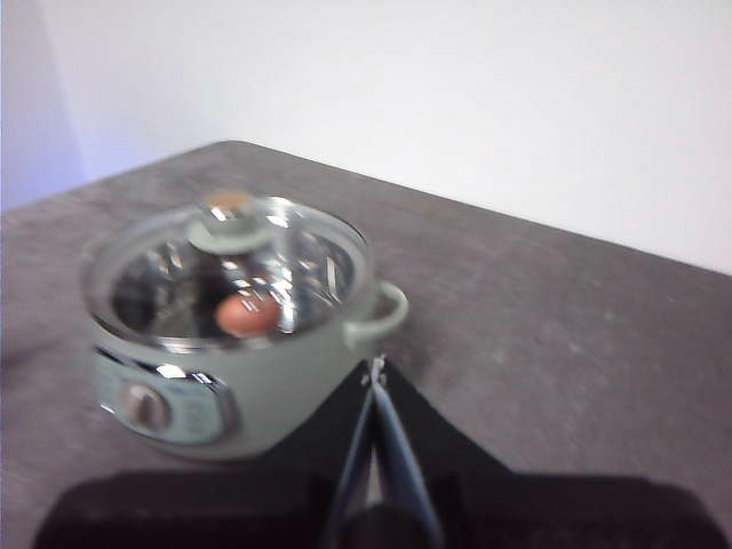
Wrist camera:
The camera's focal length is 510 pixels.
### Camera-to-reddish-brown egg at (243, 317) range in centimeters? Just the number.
46.6

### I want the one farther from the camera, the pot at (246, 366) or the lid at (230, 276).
lid

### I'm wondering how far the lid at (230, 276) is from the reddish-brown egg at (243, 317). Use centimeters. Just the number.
9.7

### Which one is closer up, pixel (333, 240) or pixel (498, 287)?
pixel (333, 240)

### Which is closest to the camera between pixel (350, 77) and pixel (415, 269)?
pixel (415, 269)

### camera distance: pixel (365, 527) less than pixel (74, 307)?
yes

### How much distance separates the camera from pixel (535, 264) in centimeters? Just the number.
71.2

